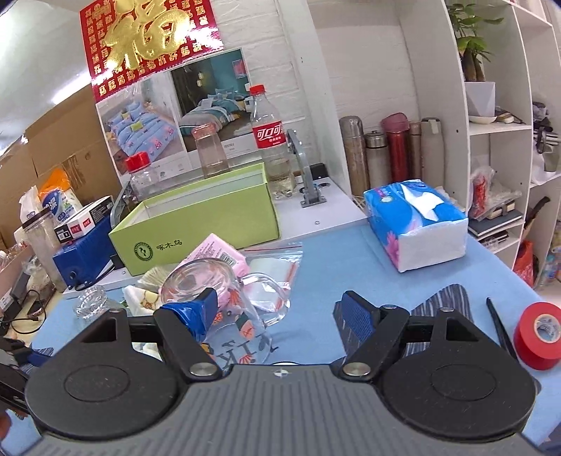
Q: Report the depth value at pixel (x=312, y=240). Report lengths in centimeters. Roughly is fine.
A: It's 40 cm away.
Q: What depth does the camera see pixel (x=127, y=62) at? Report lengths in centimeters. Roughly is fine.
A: It's 48 cm away.
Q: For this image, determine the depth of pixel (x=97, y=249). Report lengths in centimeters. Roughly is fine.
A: 47 cm from the camera.
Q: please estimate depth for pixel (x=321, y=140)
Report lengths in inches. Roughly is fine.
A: The camera is 23 in from pixel (x=321, y=140).
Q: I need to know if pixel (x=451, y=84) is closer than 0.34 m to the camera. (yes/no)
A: No
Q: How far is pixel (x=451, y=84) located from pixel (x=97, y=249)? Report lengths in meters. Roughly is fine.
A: Roughly 0.88 m in a straight line.
